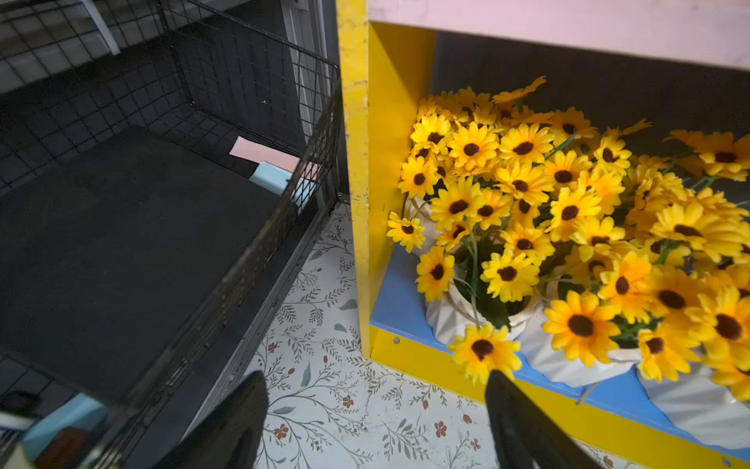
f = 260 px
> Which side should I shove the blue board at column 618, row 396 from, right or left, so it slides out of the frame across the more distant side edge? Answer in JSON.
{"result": "right"}
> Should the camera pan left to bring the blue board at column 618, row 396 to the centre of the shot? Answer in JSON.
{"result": "no"}
